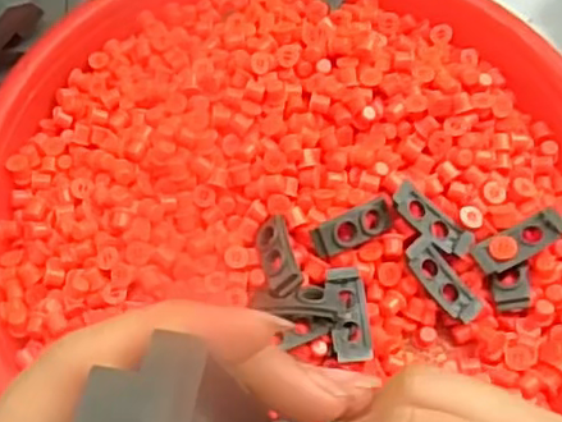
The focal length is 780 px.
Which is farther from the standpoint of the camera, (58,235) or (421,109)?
(421,109)

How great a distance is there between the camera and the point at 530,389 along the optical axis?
289mm

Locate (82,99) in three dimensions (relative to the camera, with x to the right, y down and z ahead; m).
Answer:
(-0.084, -0.048, 0.322)

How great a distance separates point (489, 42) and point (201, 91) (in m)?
0.125

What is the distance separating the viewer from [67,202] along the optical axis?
0.297 metres

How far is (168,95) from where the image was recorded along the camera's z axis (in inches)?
12.53

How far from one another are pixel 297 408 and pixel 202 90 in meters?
0.181

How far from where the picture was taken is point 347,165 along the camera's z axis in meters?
0.315

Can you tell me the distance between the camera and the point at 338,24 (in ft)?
1.123

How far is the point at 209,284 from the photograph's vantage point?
0.292 metres

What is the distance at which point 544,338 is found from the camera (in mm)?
304

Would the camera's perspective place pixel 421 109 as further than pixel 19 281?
Yes

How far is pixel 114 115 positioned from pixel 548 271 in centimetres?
17.8

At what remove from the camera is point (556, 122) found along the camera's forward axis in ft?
1.096

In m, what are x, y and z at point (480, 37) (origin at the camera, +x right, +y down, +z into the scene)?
(0.083, -0.073, 0.347)

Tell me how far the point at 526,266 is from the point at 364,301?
0.063m

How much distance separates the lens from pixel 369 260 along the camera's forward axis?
0.301 m

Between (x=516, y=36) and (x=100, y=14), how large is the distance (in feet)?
0.571

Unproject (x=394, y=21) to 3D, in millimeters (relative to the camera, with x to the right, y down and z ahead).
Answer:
(48, -82, 350)

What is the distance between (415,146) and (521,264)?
6.0cm
